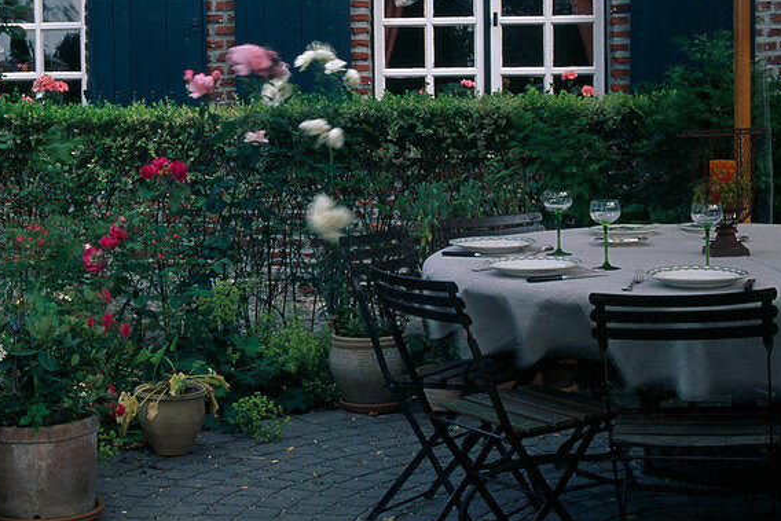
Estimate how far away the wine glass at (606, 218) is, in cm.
418.4
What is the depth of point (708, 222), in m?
3.957
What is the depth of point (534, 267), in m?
3.898
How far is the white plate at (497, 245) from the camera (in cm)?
443.0
